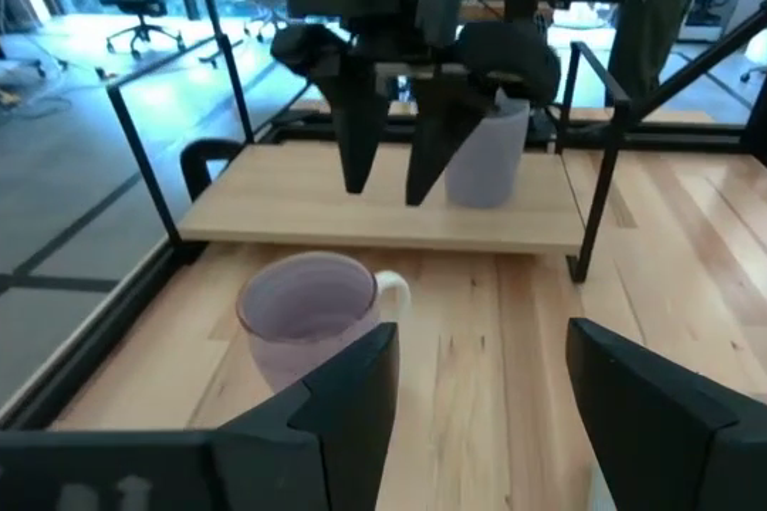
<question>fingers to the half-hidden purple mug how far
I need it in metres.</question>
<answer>about 0.236 metres</answer>
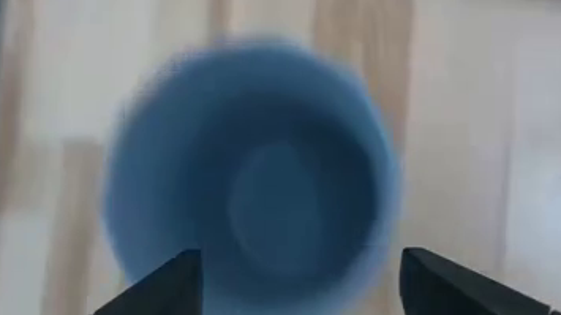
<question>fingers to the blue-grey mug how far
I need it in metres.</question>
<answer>about 0.131 metres</answer>
